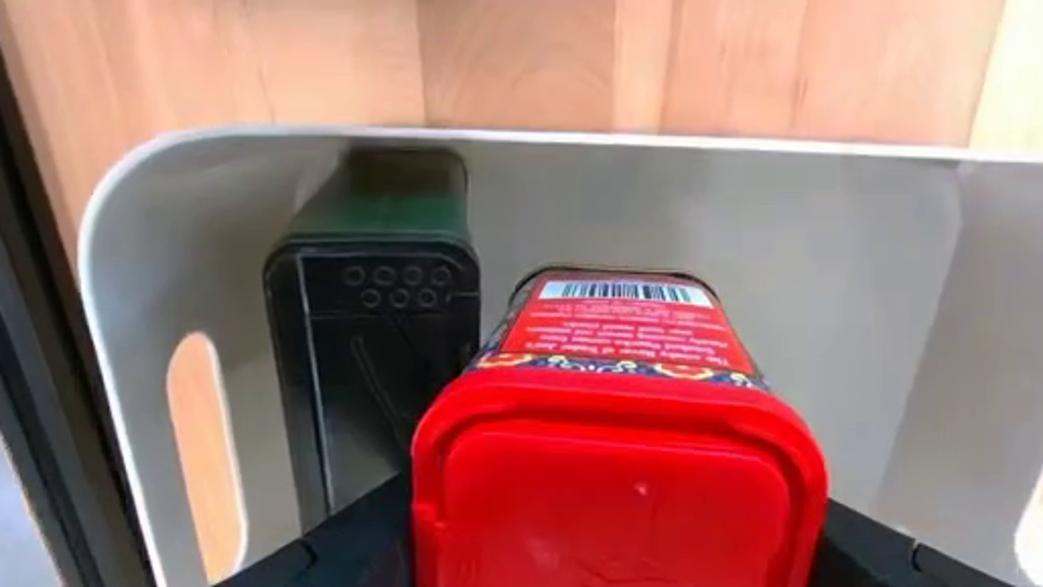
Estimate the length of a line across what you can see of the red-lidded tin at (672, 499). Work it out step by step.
Actual size: about 4.7 cm
Edge pixels: (412, 499), (826, 499)
Size in pixels = 826 - 412 = 414 px
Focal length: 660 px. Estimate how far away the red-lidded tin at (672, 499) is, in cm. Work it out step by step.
Depth = focal length * actual size / size in pixels = 660 * 4.7 / 414 = 7.5 cm
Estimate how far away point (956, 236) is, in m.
0.17
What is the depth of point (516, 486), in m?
0.07
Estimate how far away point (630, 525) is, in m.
0.07
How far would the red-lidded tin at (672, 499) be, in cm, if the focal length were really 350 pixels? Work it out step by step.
Depth = focal length * actual size / size in pixels = 350 * 4.7 / 414 = 4.0 cm
